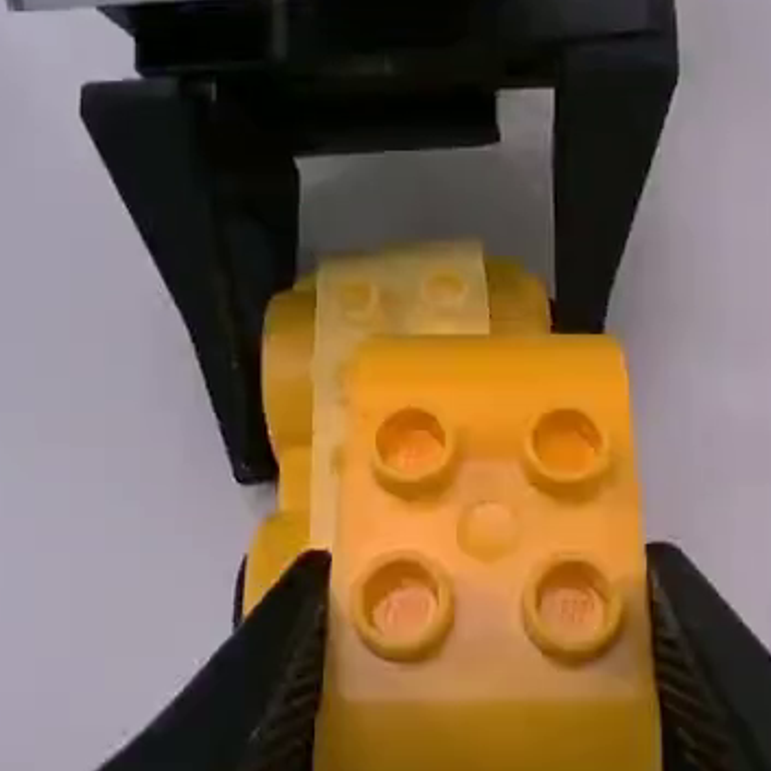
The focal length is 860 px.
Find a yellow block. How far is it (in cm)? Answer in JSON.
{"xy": [485, 660], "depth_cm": 8.0}
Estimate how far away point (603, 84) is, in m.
0.142
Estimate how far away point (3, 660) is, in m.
0.159
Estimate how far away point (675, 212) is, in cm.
22.3
